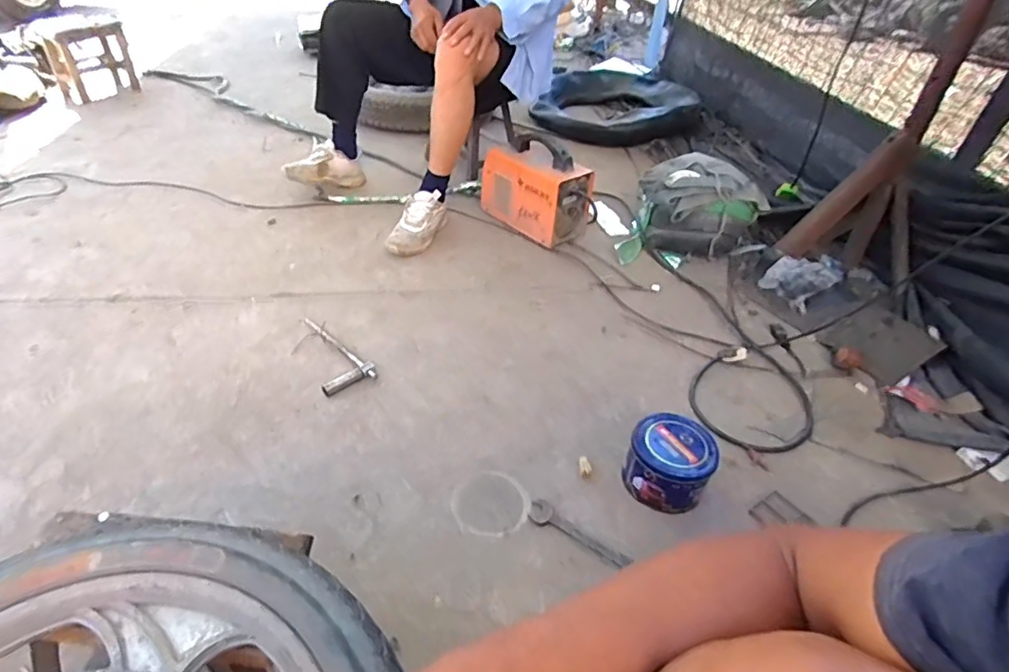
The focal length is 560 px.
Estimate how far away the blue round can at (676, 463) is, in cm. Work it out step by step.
Edges: (668, 412), (668, 514)
Real size ≈ 15.8 cm
Size in the image = 514 - 412 = 102 px
Distance from the camera = focal length * real size / size in the image = 560 * 15.8 / 102 = 86.7 cm
